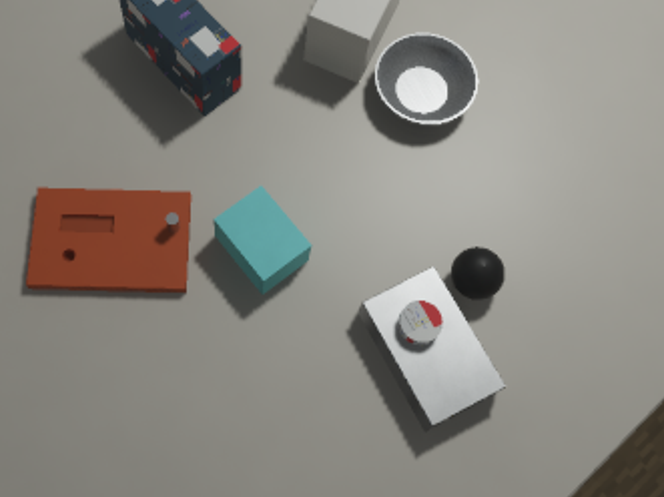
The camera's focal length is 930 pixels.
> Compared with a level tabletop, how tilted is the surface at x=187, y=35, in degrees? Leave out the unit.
0
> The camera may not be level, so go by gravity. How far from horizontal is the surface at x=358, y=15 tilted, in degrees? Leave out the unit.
0
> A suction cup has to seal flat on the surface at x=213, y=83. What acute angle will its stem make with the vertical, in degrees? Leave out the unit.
90
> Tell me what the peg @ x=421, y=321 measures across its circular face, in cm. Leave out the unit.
3.0
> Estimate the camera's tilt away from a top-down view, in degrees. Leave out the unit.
19
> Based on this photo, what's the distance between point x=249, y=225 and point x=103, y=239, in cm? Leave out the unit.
11.5
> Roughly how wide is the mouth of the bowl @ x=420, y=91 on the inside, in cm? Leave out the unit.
8.0
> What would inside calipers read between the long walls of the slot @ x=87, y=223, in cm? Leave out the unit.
1.4
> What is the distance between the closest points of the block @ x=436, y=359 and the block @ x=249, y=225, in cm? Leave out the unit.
5.4
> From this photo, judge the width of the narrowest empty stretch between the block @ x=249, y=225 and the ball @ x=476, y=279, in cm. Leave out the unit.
10.6
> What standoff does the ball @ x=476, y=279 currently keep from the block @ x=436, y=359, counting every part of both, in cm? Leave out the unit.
1.0
